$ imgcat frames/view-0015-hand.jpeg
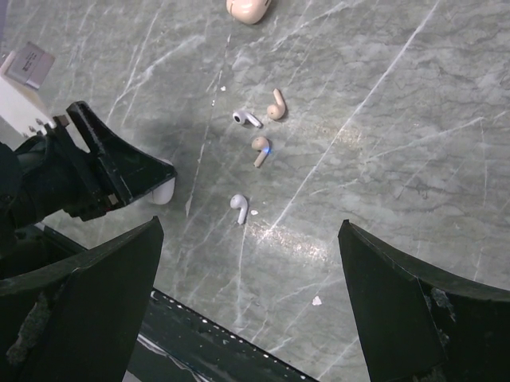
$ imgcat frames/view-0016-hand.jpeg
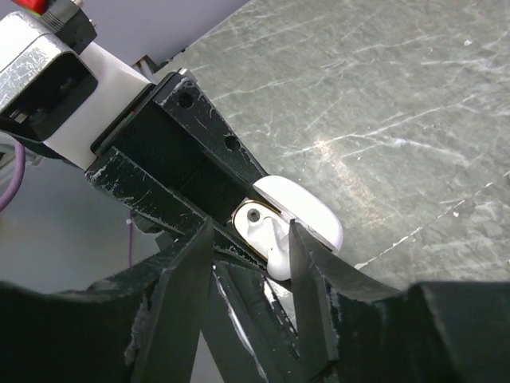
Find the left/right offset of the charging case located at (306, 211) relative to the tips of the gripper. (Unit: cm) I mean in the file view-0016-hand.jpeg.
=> Right 2.7 cm.
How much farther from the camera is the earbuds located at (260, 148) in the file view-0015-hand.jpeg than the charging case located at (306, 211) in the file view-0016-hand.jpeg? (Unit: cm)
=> 16.9 cm.
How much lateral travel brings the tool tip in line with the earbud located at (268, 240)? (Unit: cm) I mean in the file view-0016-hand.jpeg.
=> Right 0.9 cm.
